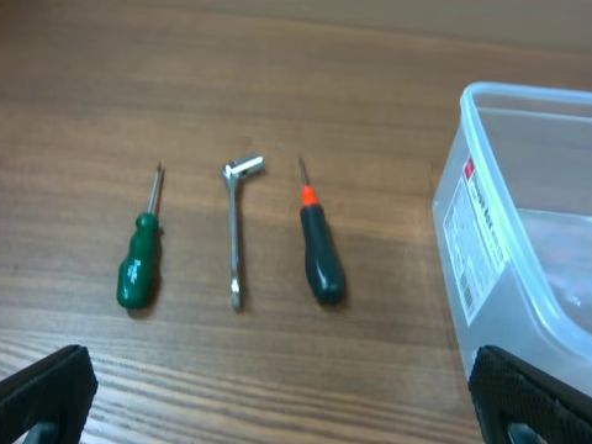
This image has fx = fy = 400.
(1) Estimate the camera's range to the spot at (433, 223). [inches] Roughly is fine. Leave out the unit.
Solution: 12
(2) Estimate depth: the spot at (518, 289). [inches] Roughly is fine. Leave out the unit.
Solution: 7
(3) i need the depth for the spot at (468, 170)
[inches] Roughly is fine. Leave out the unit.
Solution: 9
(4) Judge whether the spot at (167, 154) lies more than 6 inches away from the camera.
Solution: yes
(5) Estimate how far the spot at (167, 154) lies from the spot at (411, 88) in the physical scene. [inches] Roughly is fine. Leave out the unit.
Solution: 11
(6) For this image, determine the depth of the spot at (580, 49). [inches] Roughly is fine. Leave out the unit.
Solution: 22
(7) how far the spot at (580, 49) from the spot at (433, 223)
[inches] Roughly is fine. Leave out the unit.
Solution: 17
